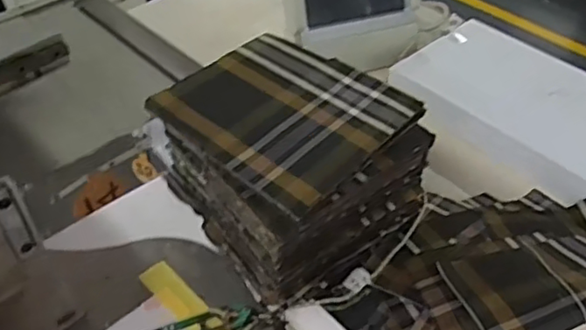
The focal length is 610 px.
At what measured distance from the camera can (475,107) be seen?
0.625 metres

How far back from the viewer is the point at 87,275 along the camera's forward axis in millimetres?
501

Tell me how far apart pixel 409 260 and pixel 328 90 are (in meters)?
0.157

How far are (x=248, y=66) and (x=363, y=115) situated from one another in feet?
0.355

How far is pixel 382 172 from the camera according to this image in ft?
1.494

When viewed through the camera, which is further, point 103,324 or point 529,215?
point 529,215

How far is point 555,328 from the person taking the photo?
17.13 inches

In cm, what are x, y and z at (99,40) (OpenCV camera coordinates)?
(-24.5, -15.7, 77.4)

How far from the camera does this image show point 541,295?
0.457m

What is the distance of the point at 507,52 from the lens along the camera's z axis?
2.221ft

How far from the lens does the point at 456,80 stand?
655 millimetres

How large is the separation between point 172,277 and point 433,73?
13.94 inches

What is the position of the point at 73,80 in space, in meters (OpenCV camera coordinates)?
(-0.251, -0.097, 0.699)

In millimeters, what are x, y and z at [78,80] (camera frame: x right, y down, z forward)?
(-245, -96, 700)

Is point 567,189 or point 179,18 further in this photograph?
point 179,18

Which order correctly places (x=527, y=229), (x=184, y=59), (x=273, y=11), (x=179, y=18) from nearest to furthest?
(x=527, y=229), (x=184, y=59), (x=273, y=11), (x=179, y=18)

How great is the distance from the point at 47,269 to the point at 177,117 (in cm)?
16.0

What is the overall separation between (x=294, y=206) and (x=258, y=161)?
0.157ft

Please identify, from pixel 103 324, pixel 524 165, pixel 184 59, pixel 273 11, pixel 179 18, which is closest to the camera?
pixel 103 324

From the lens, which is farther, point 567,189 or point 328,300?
point 567,189

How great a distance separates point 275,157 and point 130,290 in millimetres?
176

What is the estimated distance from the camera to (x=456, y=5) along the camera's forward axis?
6.850ft

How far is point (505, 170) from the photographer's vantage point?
0.617 meters
